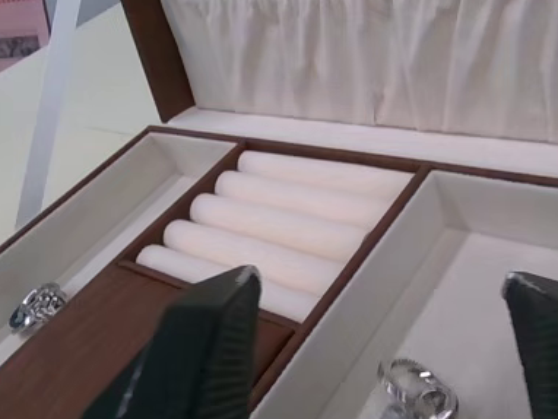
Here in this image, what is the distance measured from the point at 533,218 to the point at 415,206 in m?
0.036

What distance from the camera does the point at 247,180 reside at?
21.8 centimetres

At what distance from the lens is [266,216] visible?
198 mm

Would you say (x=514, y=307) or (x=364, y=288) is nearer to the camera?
(x=514, y=307)

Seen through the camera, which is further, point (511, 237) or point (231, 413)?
point (511, 237)

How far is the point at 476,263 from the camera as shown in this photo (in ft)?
0.564

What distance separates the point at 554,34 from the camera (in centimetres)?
17.5

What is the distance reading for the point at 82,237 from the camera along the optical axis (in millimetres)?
254

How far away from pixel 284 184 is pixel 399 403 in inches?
3.74

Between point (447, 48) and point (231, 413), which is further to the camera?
point (447, 48)

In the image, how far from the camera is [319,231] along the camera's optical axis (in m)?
0.183

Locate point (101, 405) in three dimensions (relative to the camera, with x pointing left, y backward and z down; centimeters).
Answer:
(2.1, -7.0, 2.4)

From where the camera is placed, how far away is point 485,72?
0.641 ft

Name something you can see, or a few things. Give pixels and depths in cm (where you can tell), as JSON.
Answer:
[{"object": "white ribbon", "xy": [56, 54], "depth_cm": 23.7}, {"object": "ring", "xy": [444, 408]}]

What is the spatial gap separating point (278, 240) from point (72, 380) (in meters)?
0.074

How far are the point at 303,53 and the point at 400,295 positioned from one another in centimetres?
11.9

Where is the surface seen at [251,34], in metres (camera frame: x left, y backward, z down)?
(0.011, -0.255, -0.076)

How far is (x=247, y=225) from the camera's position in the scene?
19.9 centimetres
